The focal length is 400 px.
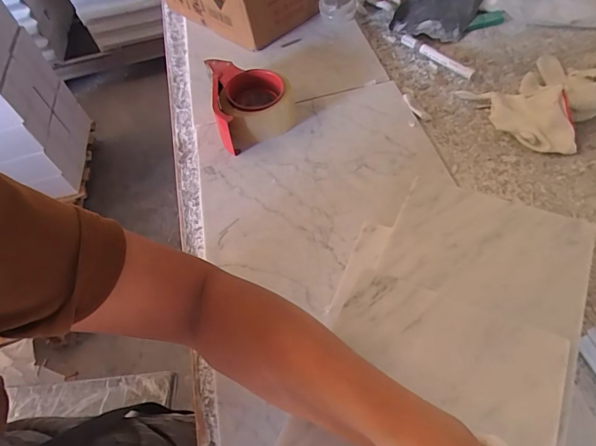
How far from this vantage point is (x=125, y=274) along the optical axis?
25.5 cm

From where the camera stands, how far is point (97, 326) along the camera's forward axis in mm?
270

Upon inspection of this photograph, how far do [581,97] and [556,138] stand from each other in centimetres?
6.0

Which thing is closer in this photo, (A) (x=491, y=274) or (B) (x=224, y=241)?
(A) (x=491, y=274)

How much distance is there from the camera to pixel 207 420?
0.372 m

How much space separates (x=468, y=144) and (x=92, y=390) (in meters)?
0.610

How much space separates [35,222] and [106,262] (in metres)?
0.043

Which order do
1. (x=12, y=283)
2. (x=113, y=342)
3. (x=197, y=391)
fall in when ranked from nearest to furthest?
(x=12, y=283), (x=197, y=391), (x=113, y=342)

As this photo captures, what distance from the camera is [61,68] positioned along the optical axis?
219.1 cm

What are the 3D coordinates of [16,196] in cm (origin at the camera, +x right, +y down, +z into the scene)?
(-15.6, -1.5, 22.2)

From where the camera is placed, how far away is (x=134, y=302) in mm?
263

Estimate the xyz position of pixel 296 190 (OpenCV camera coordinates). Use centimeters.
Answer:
(-0.2, -4.1, 50.1)

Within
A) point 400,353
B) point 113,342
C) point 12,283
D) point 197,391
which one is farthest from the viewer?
point 113,342

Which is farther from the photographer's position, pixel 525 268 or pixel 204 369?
pixel 204 369

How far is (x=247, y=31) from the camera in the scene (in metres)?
0.679

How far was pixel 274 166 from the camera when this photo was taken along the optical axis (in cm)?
53.1

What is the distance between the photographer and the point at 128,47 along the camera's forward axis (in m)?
2.017

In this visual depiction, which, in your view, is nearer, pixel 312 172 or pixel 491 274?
pixel 491 274

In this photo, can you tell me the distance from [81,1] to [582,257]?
230.8 centimetres

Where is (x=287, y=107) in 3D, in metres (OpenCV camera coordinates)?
(-0.015, -0.158, 0.552)

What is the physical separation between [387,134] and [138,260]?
0.379m

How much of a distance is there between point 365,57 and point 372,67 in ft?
0.122

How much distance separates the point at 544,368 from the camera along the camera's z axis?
26.3cm
